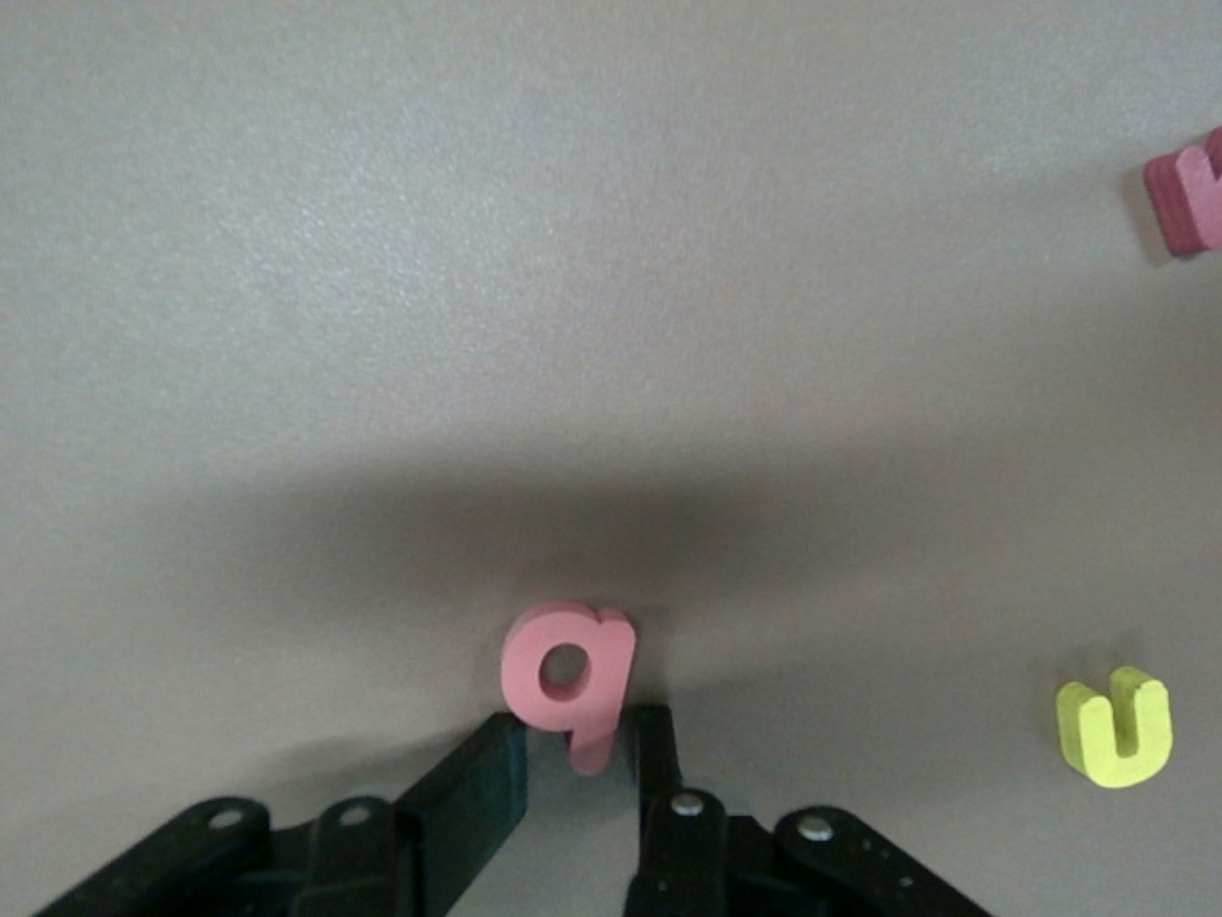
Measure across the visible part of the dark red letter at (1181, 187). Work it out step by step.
Actual size ~ 2.2 cm
Edges: (1181, 149), (1181, 256)
Apparent size = 256 - 149 = 107 px
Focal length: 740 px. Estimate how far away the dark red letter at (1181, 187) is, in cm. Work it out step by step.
Depth = focal length * actual size / apparent size = 740 * 2.2 / 107 = 15.2 cm
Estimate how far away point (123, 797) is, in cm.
14.0
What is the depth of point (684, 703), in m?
0.156
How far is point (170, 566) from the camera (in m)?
0.137
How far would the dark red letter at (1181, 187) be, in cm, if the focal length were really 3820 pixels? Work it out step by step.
Depth = focal length * actual size / apparent size = 3820 * 2.2 / 107 = 78.5 cm
